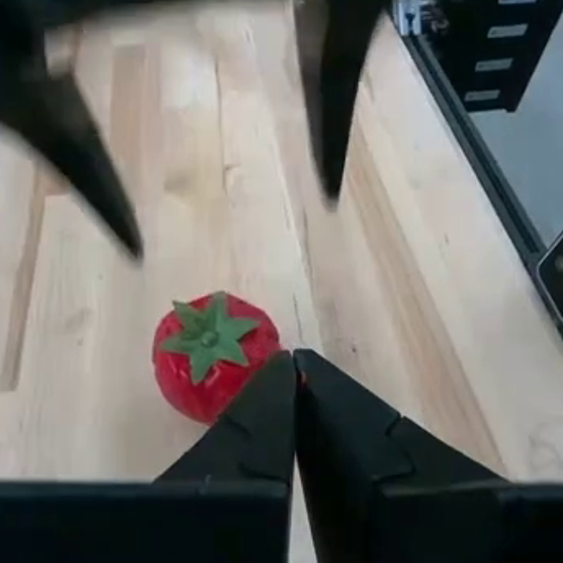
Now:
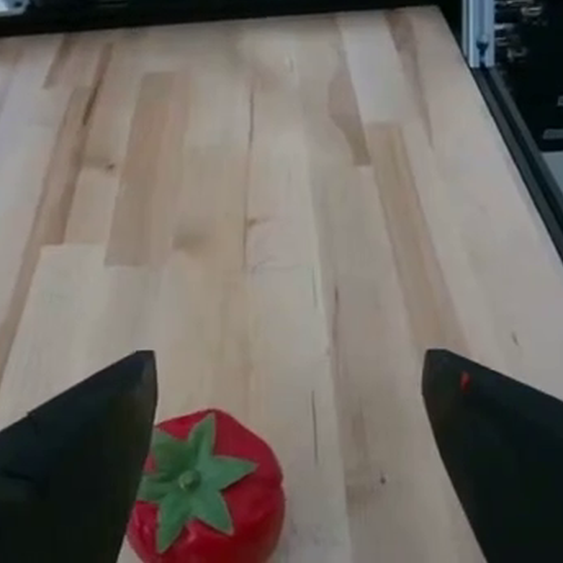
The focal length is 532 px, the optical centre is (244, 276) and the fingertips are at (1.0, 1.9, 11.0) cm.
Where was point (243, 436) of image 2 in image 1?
[247, 306]
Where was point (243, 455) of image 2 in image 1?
[249, 316]
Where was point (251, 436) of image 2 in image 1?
[253, 306]
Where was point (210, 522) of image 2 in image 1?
[230, 360]
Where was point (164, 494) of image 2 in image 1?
[192, 347]
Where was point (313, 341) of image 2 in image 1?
[289, 252]
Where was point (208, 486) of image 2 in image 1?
[226, 339]
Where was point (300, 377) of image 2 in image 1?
[281, 280]
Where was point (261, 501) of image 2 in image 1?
[266, 346]
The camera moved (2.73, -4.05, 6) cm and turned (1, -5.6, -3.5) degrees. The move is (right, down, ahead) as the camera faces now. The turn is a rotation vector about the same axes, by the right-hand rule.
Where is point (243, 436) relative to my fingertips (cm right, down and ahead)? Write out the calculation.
Same point in image 1: (247, 306)
Lens distortion: small
Corrected for the turn = (247, 306) rotated by (-1, 5.6, 3.5) degrees = (297, 317)
Shift in y = 317 - 436 = -119 px
Pixels from centre = 317 - 276 = 41 px
Depth = (focal length * move down - pixels from centre * move ahead) / shift = (532 * (-4.05) - 41 * 6) / (-119) = (-2154.6 - 246) / (-119) = -2400.6 / (-119) = 20.2 cm
Right of the camera = (x - centre x) * depth / focal length = (243 - 244) * 20.2 / 532 = 0.0 cm
Down from the camera = (y - centre y) * depth / focal length = (436 - 276) * 20.2 / 532 = 6.1 cm
From the fingertips = (right, down, depth) - fingertips = (0.0, 6.1, 20.2) - (1.0, 1.9, 11.0) = (-1.0, 4.2, 9.2) cm
Between the fingers? no
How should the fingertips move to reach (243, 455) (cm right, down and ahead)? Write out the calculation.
Same point in image 1: (249, 316)
Lens distortion: small
Corrected for the turn = (249, 316) rotated by (-1, 5.6, 3.5) degrees = (298, 327)
Shift in y = 327 - 455 = -128 px
Pixels from centre = 327 - 276 = 51 px
Depth = (focal length * move down - pixels from centre * move ahead) / shift = (532 * (-4.05) - 51 * 6) / (-128) = (-2154.6 - 306) / (-128) = -2460.6 / (-128) = 19.2 cm
Right of the camera = (x - centre x) * depth / focal length = (243 - 244) * 19.2 / 532 = 0.0 cm
Down from the camera = (y - centre y) * depth / focal length = (455 - 276) * 19.2 / 532 = 6.5 cm
From the fingertips = (right, down, depth) - fingertips = (0.0, 6.5, 19.2) - (1.0, 1.9, 11.0) = (-1.0, 4.6, 8.2) cm
Between the fingers? no
